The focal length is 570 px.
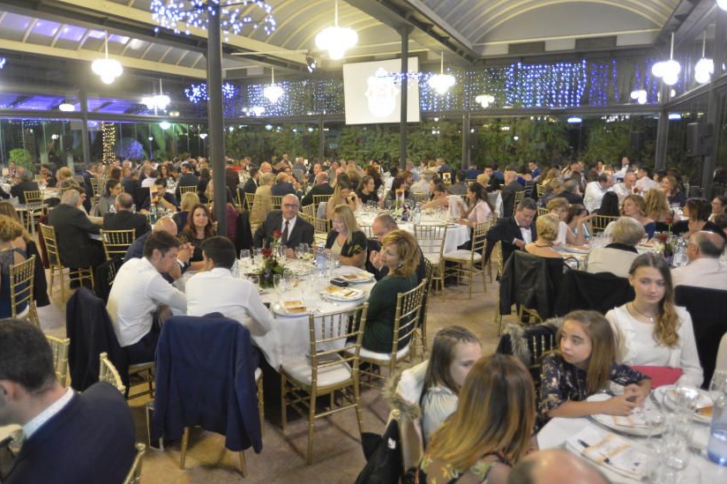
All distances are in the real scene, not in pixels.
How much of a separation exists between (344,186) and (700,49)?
25.6 ft

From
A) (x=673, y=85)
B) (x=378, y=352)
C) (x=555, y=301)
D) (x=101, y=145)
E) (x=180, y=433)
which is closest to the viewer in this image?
(x=180, y=433)

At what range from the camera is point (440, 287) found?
7.39m

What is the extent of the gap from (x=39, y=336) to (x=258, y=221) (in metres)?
7.99

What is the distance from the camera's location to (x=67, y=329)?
11.5 ft

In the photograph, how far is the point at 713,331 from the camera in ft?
12.7

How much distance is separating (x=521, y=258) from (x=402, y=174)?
5374 mm

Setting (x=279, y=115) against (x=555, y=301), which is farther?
(x=279, y=115)

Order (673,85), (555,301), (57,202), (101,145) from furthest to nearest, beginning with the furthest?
(101,145) > (673,85) > (57,202) > (555,301)

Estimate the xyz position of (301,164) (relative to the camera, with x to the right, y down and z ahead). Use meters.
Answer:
(-1.69, -2.09, 15.26)

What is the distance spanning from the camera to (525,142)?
16589mm

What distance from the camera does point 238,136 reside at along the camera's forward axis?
2128cm

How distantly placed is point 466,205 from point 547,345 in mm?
5741

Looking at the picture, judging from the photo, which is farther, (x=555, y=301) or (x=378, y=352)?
(x=555, y=301)

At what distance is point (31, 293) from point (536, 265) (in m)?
4.44

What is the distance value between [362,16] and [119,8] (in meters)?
6.42

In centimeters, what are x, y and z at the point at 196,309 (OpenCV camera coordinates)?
(-106, 43, 353)

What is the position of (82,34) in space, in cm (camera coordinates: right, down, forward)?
(-716, -528, 1426)

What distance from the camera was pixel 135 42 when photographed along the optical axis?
15665mm

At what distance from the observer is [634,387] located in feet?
8.10

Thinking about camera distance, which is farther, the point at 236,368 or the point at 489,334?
the point at 489,334

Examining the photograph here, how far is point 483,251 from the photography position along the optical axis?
7363 millimetres

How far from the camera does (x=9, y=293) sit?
14.8 ft
